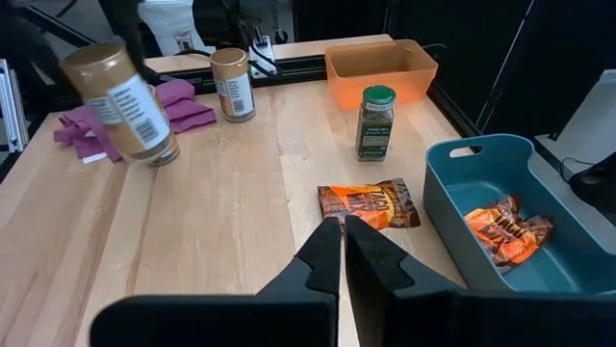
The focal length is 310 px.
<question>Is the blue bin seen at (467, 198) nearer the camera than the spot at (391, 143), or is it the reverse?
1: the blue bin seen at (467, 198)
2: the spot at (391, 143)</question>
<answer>1</answer>
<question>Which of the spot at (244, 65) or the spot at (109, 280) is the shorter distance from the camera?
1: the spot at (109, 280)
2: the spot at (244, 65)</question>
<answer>1</answer>
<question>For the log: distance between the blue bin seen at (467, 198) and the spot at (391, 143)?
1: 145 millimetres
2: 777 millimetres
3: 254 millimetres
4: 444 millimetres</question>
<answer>1</answer>
